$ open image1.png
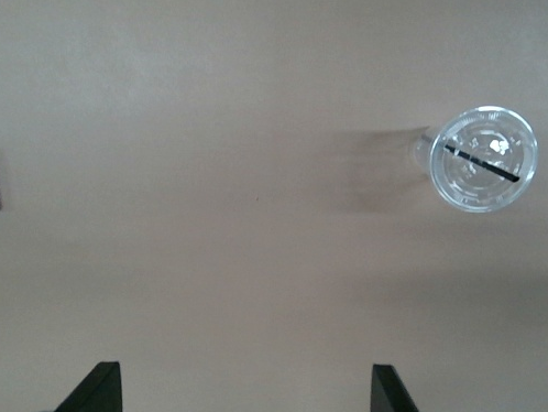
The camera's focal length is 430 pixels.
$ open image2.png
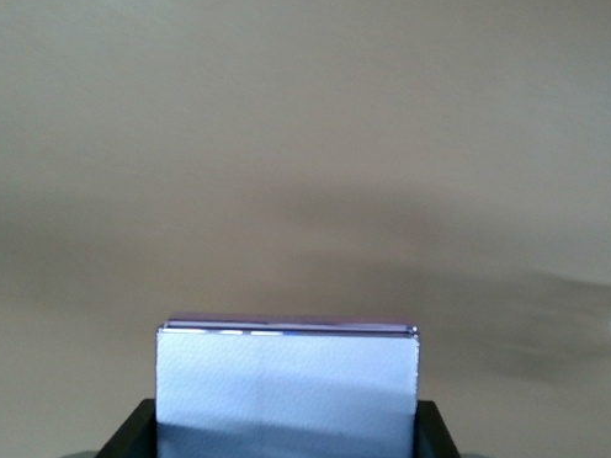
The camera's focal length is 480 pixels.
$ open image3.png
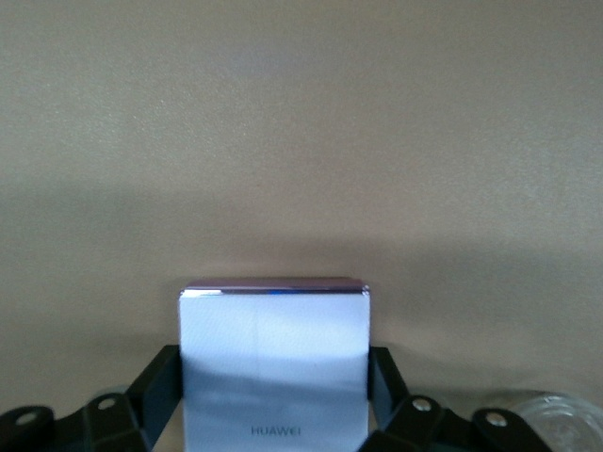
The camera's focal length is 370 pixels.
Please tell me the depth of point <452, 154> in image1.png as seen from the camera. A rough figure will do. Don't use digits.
forty centimetres
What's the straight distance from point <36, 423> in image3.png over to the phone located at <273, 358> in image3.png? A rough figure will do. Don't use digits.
seven centimetres
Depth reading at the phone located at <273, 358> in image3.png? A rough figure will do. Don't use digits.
fourteen centimetres
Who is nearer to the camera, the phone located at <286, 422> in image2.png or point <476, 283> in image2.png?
the phone located at <286, 422> in image2.png
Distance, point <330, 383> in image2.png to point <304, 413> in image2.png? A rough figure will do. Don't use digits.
one centimetre
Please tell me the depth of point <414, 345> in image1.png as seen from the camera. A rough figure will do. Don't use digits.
fifty-nine centimetres
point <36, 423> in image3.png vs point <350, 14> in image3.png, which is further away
point <350, 14> in image3.png
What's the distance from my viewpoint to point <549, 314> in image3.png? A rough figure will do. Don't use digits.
sixteen centimetres
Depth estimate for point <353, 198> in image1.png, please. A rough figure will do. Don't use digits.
fifty-five centimetres
